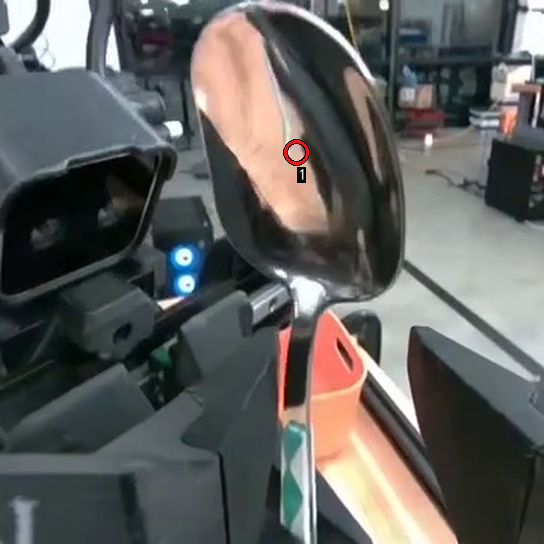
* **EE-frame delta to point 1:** left 14 mm, up 38 mm and forward 40 mm
